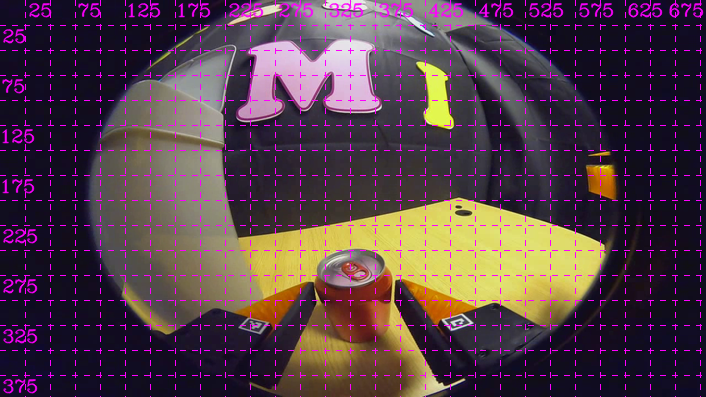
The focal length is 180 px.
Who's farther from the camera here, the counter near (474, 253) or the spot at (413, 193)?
spot at (413, 193)

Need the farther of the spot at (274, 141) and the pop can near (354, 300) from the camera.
spot at (274, 141)

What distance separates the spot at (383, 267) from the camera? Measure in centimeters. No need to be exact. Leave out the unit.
13

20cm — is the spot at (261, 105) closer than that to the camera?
no

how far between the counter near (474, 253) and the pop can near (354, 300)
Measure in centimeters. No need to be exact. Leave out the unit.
30

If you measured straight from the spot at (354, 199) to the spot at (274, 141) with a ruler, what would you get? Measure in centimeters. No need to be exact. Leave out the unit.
28

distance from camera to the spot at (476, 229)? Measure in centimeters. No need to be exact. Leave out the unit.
38

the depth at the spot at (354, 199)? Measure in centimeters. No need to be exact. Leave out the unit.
49

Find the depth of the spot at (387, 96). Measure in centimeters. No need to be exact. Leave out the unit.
39

